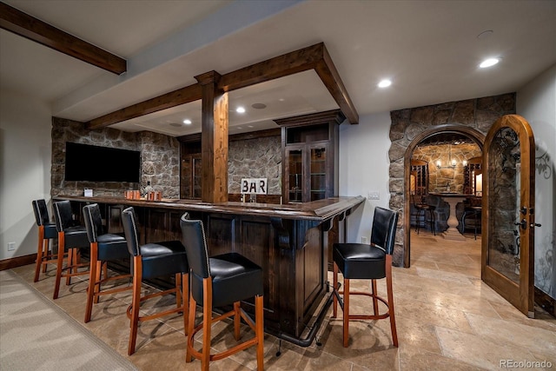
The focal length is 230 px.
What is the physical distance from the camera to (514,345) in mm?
1777

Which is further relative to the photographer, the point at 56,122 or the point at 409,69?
the point at 56,122

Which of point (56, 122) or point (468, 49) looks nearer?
point (468, 49)

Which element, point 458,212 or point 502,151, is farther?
point 458,212

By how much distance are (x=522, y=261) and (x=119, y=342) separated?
3.72 meters

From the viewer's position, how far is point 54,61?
265 cm

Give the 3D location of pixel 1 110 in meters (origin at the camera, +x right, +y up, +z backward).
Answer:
(-4.12, 1.11, -3.39)

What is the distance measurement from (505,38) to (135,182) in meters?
5.97

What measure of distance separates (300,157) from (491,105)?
109 inches

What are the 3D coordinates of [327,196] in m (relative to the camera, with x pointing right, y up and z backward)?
(0.85, -0.19, -3.87)

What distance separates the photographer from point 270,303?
6.23 feet

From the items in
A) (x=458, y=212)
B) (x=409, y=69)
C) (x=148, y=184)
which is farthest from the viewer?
(x=458, y=212)

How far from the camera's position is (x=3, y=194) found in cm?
343

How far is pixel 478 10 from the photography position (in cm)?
158

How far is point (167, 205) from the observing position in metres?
2.12

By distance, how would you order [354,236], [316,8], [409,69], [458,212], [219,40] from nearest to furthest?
[316,8] → [219,40] → [409,69] → [354,236] → [458,212]

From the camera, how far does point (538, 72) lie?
96.1 inches

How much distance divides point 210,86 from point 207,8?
738mm

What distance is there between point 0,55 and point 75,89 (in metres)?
0.88

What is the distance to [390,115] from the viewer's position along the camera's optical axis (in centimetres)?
368

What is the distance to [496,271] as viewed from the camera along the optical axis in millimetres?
2725

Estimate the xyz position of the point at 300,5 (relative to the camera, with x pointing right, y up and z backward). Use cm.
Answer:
(15, 120, -152)

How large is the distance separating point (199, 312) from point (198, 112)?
3.07 meters
